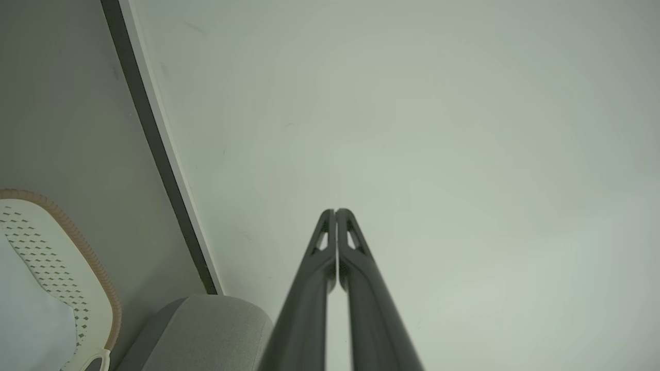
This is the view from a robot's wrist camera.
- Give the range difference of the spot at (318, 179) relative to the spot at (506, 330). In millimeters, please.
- That's about -322 millimetres.
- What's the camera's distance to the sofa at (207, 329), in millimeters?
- About 581 millimetres from the camera.
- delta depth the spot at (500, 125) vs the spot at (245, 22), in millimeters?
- The spot at (500, 125) is 86 millimetres farther back.
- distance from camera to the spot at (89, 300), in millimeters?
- Estimated at 385 millimetres.
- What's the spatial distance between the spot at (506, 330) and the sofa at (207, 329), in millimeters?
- Around 1140 millimetres, point to point.
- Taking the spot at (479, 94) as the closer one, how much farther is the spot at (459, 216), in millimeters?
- 175 millimetres more distance.
